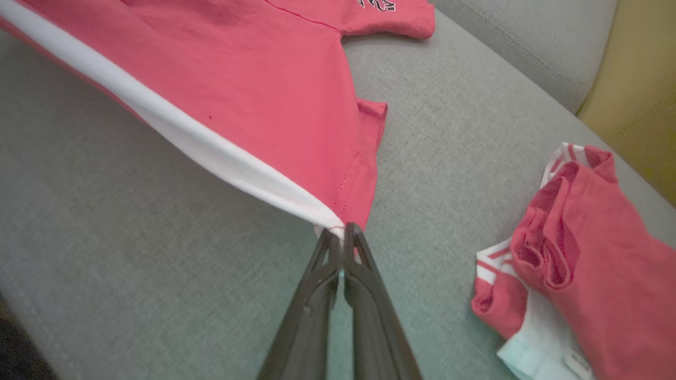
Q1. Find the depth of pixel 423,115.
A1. The depth is 20.7 cm.

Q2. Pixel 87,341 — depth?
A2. 13.0 cm, roughly.

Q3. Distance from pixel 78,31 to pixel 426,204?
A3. Estimated: 24.7 cm.

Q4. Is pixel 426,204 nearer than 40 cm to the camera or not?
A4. Yes.

